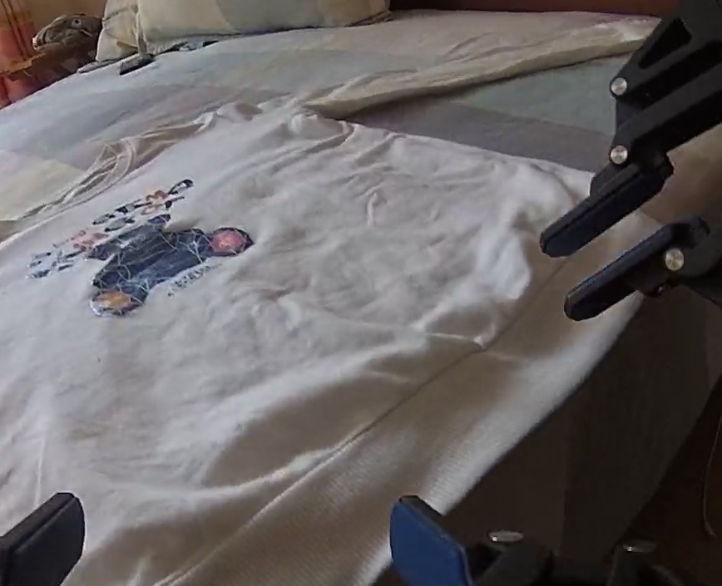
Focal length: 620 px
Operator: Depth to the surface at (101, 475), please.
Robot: Approximately 8.5 in
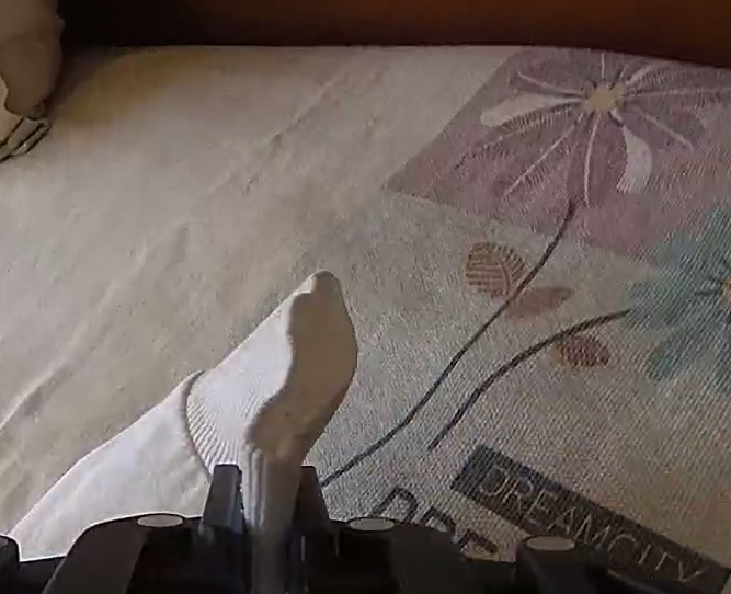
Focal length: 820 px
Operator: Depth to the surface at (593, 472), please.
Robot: Approximately 7.3 in
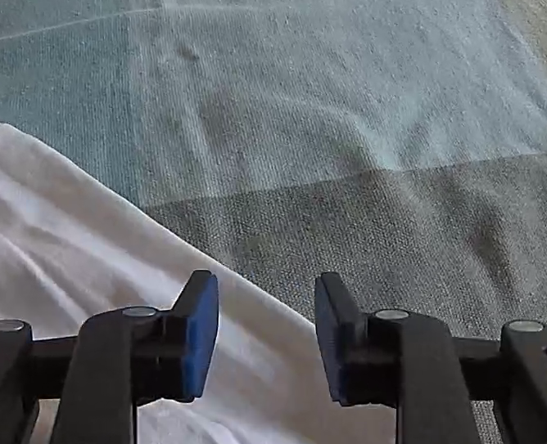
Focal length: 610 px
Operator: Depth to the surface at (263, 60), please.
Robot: Approximately 11.7 in
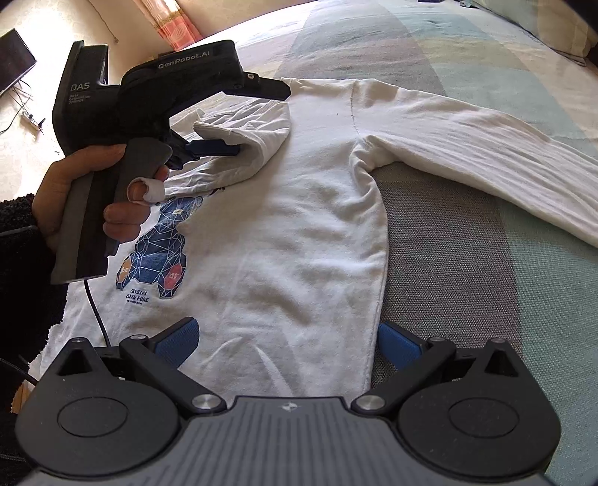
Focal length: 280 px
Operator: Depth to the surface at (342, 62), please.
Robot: Approximately 13.1 in
